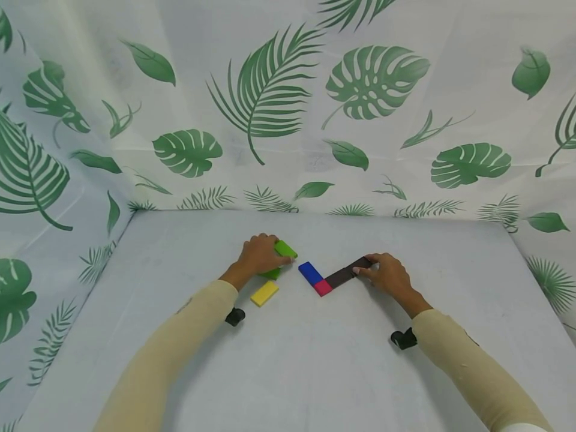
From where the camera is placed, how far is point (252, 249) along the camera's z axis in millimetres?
601

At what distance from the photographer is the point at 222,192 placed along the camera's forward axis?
76.2 cm

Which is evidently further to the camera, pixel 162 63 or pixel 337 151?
pixel 337 151

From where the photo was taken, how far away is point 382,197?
2.353 feet

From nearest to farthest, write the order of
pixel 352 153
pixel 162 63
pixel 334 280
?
pixel 162 63
pixel 352 153
pixel 334 280

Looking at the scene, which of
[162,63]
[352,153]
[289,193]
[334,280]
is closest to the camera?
[162,63]

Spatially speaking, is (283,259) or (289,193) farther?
(289,193)

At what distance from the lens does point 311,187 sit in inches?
28.15

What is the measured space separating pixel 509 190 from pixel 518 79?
334 millimetres

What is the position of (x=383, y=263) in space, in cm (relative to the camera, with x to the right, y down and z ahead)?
(20.3, 11.3, 62.0)

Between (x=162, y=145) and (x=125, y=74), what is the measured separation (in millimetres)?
156

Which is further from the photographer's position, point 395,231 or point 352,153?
point 395,231

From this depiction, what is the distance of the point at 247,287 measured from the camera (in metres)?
0.64

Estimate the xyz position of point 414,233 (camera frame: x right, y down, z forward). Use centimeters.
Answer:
(33.0, 5.2, 76.1)

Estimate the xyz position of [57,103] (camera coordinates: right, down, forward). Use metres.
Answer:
(-0.346, -0.187, 0.434)

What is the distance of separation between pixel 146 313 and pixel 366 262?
50.0 centimetres

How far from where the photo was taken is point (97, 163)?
56.9 centimetres

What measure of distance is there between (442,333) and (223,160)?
0.56m

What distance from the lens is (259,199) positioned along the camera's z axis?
75.9cm

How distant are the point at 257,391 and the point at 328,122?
1.805 feet

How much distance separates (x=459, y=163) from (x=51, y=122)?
74.1cm

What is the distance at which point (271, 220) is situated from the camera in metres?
0.80

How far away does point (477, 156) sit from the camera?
565mm
